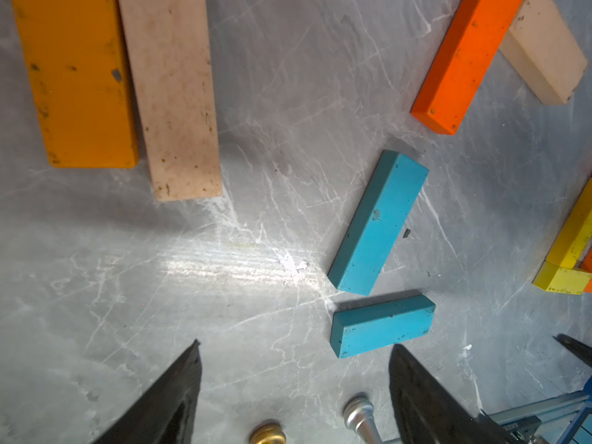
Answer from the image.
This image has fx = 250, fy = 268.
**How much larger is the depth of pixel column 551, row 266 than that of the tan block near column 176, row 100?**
approximately 17.0 cm

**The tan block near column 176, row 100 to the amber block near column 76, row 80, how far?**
approximately 3.2 cm

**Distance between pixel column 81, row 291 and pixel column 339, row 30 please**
approximately 18.0 cm

